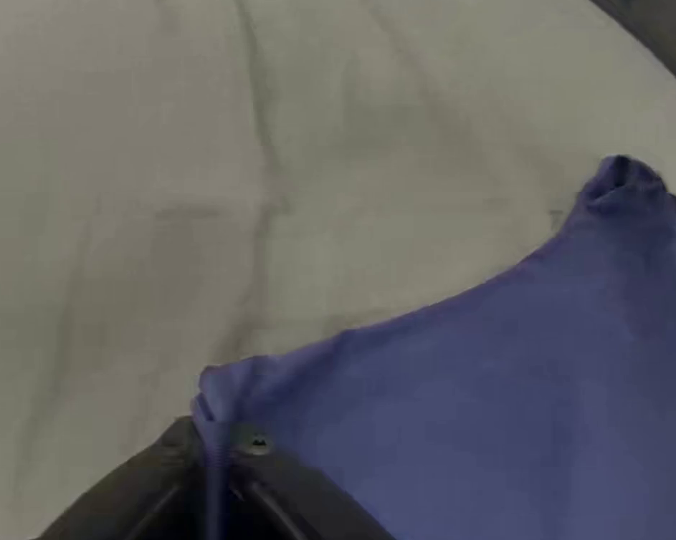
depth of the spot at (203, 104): 244 mm.
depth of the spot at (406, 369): 186 mm.
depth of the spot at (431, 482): 166 mm.
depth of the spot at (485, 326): 210 mm.
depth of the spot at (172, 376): 157 mm.
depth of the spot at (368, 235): 224 mm.
